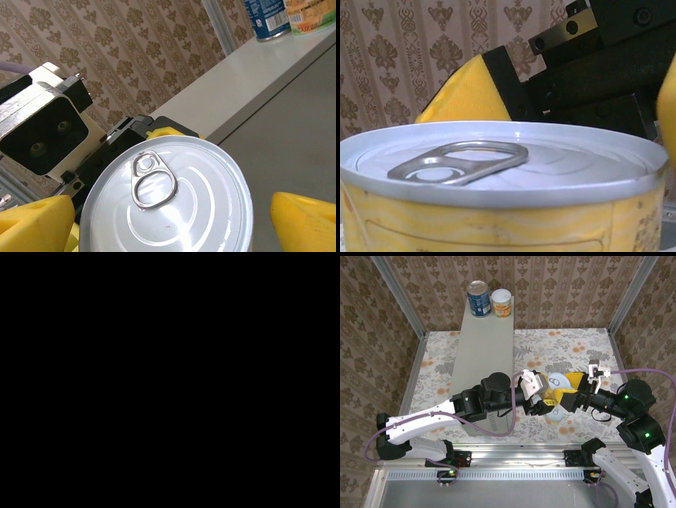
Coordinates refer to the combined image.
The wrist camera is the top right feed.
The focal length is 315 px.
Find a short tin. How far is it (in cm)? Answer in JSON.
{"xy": [496, 237], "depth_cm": 4.4}
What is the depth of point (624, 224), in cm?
4.9
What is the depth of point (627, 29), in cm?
11.5
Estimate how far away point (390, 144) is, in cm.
8.4
